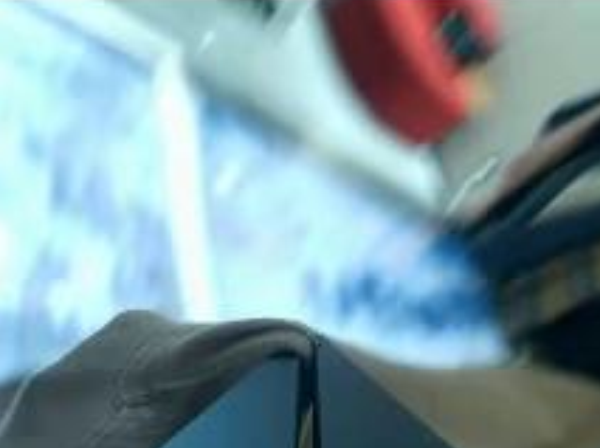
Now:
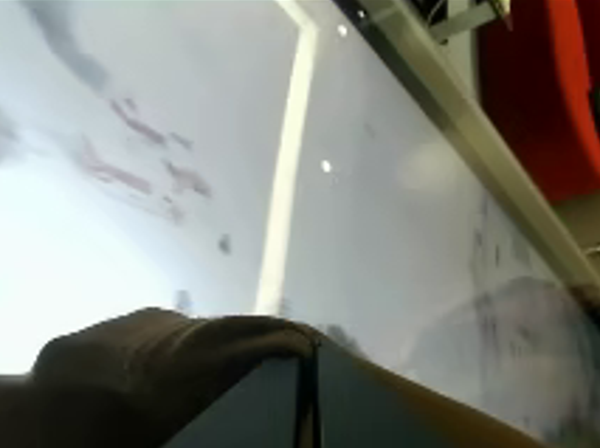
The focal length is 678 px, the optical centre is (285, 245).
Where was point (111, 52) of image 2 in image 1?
out of view
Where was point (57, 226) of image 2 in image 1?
out of view
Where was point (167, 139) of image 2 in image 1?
out of view
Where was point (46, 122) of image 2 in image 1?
out of view
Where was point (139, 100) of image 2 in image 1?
out of view
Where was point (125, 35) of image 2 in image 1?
out of view
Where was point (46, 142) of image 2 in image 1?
out of view
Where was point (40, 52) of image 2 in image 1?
out of view
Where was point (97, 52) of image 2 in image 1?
out of view
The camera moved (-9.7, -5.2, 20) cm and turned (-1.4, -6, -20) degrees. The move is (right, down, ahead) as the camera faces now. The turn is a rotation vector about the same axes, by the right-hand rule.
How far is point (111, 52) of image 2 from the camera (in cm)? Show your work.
In image 1: out of view, so can't triangulate
Depth by eye ≈ 38.6 cm
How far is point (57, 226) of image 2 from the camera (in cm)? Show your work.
In image 1: out of view, so can't triangulate
Depth by eye ≈ 32.6 cm
